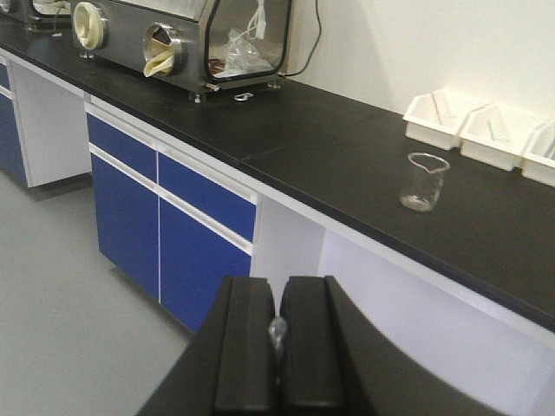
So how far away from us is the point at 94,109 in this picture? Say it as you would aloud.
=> one hundred thirty-seven centimetres
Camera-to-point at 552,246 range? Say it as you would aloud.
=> seventy-five centimetres
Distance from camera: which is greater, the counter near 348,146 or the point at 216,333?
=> the counter near 348,146
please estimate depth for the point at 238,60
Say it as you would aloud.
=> one hundred thirty-nine centimetres
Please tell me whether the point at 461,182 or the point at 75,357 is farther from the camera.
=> the point at 75,357
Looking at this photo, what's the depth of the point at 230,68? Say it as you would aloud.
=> one hundred thirty-seven centimetres
